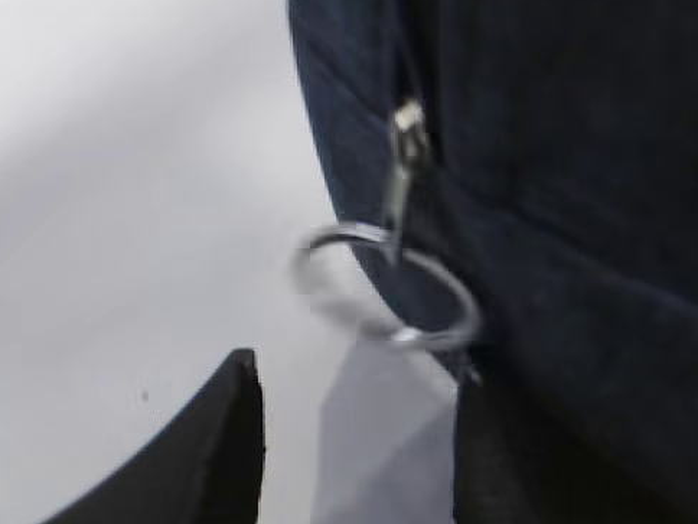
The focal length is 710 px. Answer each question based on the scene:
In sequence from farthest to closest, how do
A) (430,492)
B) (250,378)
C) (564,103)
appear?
(430,492) > (250,378) > (564,103)

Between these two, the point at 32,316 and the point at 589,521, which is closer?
the point at 589,521

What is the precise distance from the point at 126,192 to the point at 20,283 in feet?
0.13

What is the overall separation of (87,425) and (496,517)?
0.380 feet

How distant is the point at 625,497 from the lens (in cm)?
7.6

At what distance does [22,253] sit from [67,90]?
0.07 meters

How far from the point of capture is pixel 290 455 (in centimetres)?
16.0

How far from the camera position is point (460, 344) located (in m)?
0.12

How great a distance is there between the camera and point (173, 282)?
19.6cm

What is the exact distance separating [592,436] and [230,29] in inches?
8.54

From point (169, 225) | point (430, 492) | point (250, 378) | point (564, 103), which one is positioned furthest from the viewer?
point (169, 225)

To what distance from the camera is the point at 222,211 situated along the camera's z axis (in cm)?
20.9

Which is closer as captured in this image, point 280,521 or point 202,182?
point 280,521

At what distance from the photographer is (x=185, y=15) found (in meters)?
0.28

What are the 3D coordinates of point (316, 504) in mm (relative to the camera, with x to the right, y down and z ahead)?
(-7, 52, 153)

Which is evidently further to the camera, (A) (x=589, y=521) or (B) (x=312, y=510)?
(B) (x=312, y=510)

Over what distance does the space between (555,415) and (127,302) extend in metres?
0.13

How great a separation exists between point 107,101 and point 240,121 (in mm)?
51

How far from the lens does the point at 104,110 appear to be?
0.24 meters

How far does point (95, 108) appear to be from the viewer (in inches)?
9.65

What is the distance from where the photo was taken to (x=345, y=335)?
0.586 feet

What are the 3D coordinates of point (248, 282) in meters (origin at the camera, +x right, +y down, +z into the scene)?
(-0.027, 0.005, 0.192)

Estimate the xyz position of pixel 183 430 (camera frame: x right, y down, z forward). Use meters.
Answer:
(-0.021, 0.021, 0.090)
